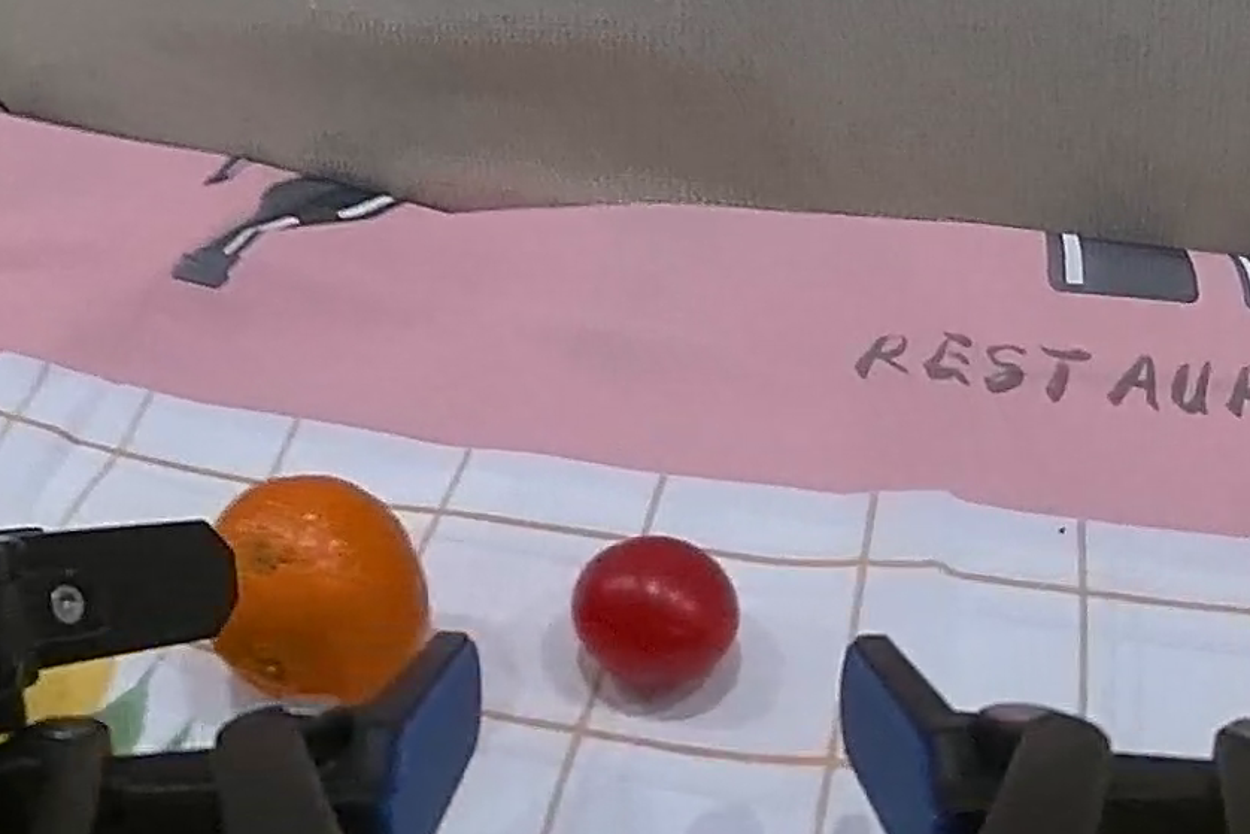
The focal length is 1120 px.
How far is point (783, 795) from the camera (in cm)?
19.4
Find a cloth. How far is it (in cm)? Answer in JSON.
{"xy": [1171, 496], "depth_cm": 23.9}
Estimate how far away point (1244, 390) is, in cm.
25.9
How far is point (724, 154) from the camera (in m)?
0.344
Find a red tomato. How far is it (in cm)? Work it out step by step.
Pixel: (649, 603)
Edges: (599, 553), (713, 667)
Size in pixels = √((713 − 599)² + (667 − 553)²) = 161 px
Real size ≈ 3.1 cm
Distance from the camera = focal length × real size ÷ size in pixels = 1120 × 3.1 ÷ 161 = 21.6 cm
